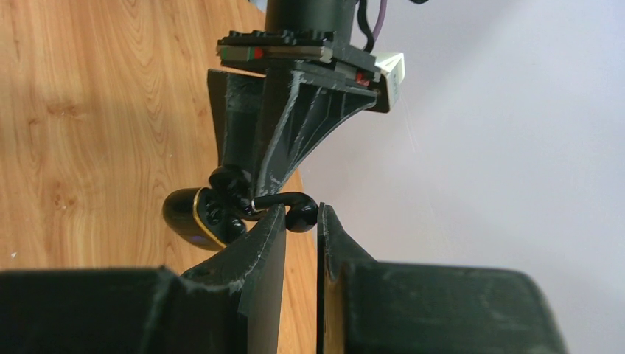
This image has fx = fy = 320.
Input: how far is it point (196, 46) to point (52, 164)
Report lengths in cm. A rough figure will do.
Output: 29 cm.
Input: From the camera, how far is point (52, 164)? Report lengths in cm. A rough figure will do.
Output: 28 cm.
Input: I want to know how far point (444, 257) is from the camera. Report lengths in cm. A rough figure will do.
Output: 53 cm.
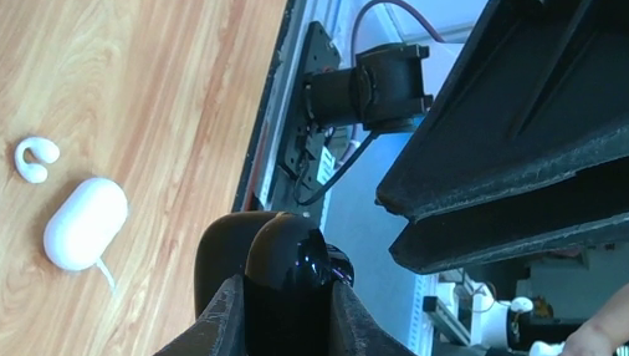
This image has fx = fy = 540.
Input: how far is it point (443, 352) to point (168, 220)
Report lengths in cm. A rough figure will do.
Output: 79 cm.
Input: From the camera, how far is point (168, 220)? Report lengths in cm. A rough figure will do.
Output: 43 cm.
Input: I want to know how far point (262, 347) is from the camera. Report lengths in cm. A rough figure will do.
Output: 13 cm.
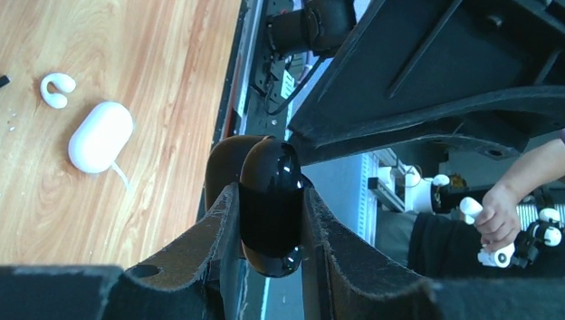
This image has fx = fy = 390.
Input: how far is it point (148, 179) to point (78, 117)
Report lengths in cm. A rough figure will do.
Output: 9 cm.
Input: From the camera, how far is point (45, 176)? Report lengths in cm. A rough figure will do.
Output: 30 cm.
Input: I want to know how far point (148, 179) is from the camera. Report lengths in cm. A rough figure will do.
Output: 39 cm.
